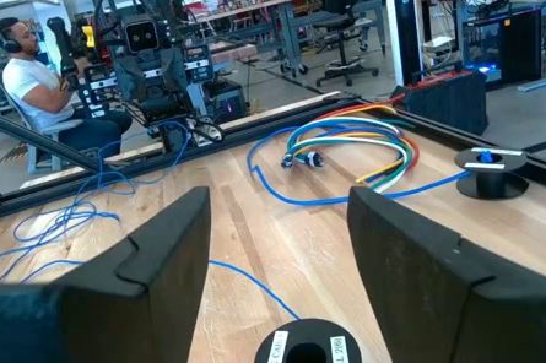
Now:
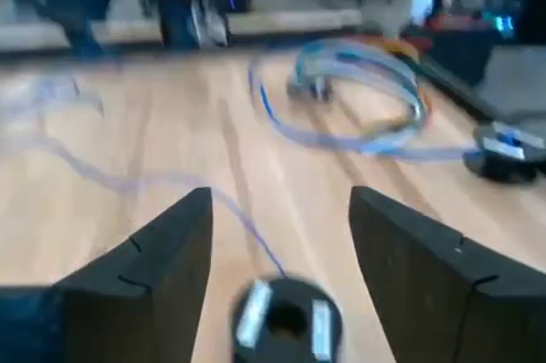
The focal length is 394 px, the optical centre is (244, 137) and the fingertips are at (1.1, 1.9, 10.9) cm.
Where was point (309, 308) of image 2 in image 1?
[325, 341]
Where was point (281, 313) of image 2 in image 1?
[301, 353]
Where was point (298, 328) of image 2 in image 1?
[318, 361]
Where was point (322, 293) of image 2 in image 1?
[338, 328]
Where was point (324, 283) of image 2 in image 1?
[343, 324]
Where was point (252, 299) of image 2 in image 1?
[271, 346]
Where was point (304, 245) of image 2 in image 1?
[323, 300]
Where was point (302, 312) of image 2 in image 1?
[320, 348]
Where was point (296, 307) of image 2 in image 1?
[314, 344]
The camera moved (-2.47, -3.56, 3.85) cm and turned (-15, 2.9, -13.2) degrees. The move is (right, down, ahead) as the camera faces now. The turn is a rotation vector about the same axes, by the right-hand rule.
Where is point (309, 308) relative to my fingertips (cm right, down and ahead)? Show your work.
In image 1: (325, 341)
Lens distortion: small
Without the rotation = (325, 341) rotated by (15, -2.9, 13.2) degrees = (265, 233)
Parallax in y = 233 - 308 = -75 px
Pixels from centre = 233 - 137 = 96 px
Depth = (focal length * move down - pixels from centre * move ahead) / parallax = (394 * (-3.56) - 96 * 3.85) / (-75) = (-1402.64 - 369.6) / (-75) = -1772.24 / (-75) = 23.6 cm
Right of the camera = (x - centre x) * depth / focal length = (309 - 244) * 23.6 / 394 = 3.9 cm
Down from the camera = (y - centre y) * depth / focal length = (308 - 137) * 23.6 / 394 = 10.2 cm
Offset = (right, down, depth) - fingertips = (3.9, 10.2, 23.6) - (1.1, 1.9, 10.9) = (2.8, 8.3, 12.7) cm
Between the fingers? no
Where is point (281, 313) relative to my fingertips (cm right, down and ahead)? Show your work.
In image 1: (301, 353)
Lens distortion: small
Without the rotation = (301, 353) rotated by (15, -2.9, 13.2) degrees = (242, 238)
Parallax in y = 238 - 313 = -75 px
Pixels from centre = 238 - 137 = 101 px
Depth = (focal length * move down - pixels from centre * move ahead) / parallax = (394 * (-3.56) - 101 * 3.85) / (-75) = (-1402.64 - 388.85) / (-75) = -1791.49 / (-75) = 23.9 cm
Right of the camera = (x - centre x) * depth / focal length = (281 - 244) * 23.9 / 394 = 2.2 cm
Down from the camera = (y - centre y) * depth / focal length = (313 - 137) * 23.9 / 394 = 10.7 cm
Offset = (right, down, depth) - fingertips = (2.2, 10.7, 23.9) - (1.1, 1.9, 10.9) = (1.1, 8.8, 13.0) cm
Between the fingers? no
